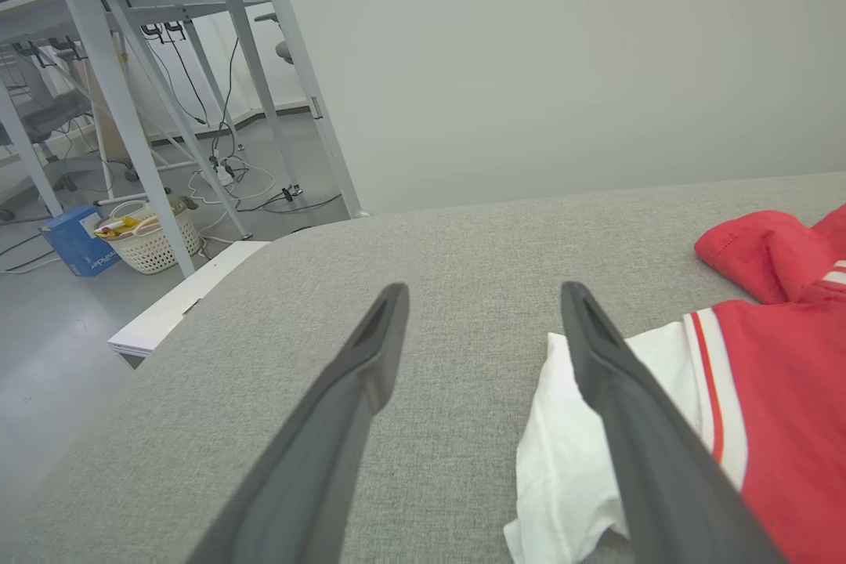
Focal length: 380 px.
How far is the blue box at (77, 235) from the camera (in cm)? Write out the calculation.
Physical span ≈ 21.9 cm
Endpoints: (66, 212), (96, 275)
Span in the image = √((96 - 66)² + (275 - 212)²) = 70 px
Depth = focal length × physical span / span in the image = 380 × 21.9 / 70 = 118.9 cm
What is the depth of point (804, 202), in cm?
33.2
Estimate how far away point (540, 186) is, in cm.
66.2
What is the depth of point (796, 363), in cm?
17.3
